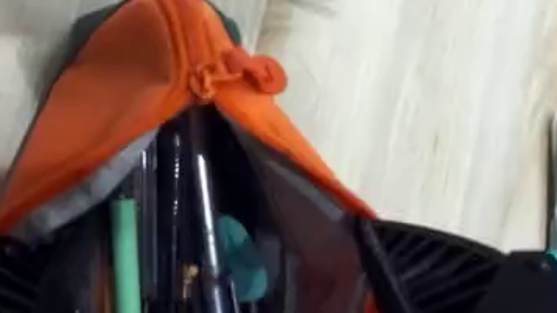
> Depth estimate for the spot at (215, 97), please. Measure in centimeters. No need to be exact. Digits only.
20
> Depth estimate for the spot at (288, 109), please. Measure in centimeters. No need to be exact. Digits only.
32
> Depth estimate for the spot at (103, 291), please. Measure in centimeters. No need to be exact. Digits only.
23
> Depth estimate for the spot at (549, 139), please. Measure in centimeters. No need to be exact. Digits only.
45
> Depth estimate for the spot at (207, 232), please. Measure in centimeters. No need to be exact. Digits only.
24
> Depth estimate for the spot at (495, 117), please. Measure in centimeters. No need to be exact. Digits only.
41
